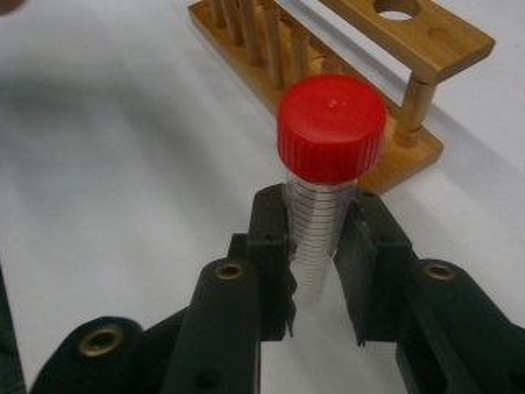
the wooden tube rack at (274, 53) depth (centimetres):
22.9
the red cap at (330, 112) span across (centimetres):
1.7
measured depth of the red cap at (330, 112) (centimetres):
5.7
